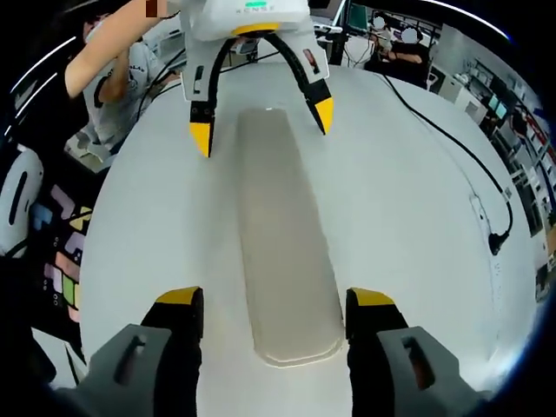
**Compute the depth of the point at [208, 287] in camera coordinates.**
About 12.8 cm.

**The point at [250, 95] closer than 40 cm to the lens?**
Yep.

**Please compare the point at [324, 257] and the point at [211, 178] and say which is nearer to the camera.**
The point at [324, 257].

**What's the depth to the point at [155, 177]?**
About 18.3 cm.

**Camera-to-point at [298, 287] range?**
About 12.7 cm.

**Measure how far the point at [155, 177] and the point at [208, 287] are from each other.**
About 14.6 cm.

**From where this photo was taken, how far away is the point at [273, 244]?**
About 14.4 cm.

